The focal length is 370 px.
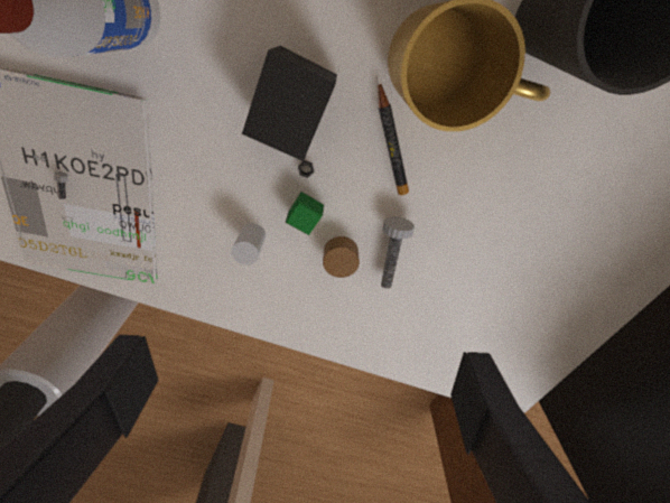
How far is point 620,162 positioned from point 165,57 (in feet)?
1.285

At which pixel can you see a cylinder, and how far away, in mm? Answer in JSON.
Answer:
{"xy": [249, 244], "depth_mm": 331}

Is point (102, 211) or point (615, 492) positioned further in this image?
point (615, 492)

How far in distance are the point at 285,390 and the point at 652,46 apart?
68.25 inches

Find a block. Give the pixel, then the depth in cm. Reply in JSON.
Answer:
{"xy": [288, 102], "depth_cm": 25.0}

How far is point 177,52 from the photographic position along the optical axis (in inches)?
11.12

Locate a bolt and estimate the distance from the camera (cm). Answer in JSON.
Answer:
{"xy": [397, 233], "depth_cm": 33.1}

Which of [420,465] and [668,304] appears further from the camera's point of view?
[420,465]

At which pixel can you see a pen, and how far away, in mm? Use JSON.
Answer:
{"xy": [392, 141], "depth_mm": 304}

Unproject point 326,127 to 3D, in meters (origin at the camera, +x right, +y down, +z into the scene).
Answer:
(-0.007, -0.105, 0.310)

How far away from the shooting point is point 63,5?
18.6 centimetres

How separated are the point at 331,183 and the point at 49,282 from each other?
1.517 meters

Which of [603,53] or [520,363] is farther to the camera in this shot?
[520,363]

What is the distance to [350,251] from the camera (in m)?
0.349

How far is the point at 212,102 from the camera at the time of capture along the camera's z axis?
30.1 cm

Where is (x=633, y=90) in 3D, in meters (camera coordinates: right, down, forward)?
(0.158, -0.086, 0.191)

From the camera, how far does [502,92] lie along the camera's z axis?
0.744ft

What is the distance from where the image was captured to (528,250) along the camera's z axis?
37.0 cm

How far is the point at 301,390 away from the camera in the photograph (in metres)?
1.707

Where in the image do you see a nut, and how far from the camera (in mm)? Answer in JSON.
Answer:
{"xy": [306, 164], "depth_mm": 320}

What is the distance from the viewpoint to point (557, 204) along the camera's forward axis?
0.343 meters

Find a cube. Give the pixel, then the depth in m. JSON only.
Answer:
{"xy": [305, 213], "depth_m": 0.325}

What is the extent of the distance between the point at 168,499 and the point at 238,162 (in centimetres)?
267.3
